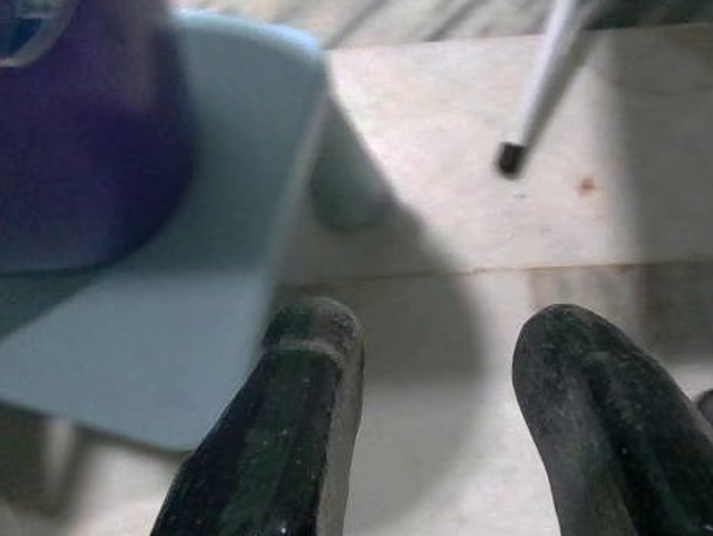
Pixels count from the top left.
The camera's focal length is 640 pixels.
**Distance of pixel (528, 265) from camera < 130 centimetres?**
Yep.

**If you measured from the camera, would pixel (565, 444) or the pale blue board at pixel (158, 295) be closer?**
pixel (565, 444)

**distance camera pixel (628, 532)**
Depth: 5.9 centimetres.

**Pixel (262, 299) — depth?**
Somewhere near 41.6 centimetres.

**From this vantage point, how far off is pixel (684, 460)?**
Roughly 5.8 centimetres.

**Give me the direct distance from pixel (684, 460) to the pale blue board at pixel (158, 295).**
It comes to 38.9 centimetres.

**distance from camera to pixel (436, 204)?**
That's 71.6 centimetres.

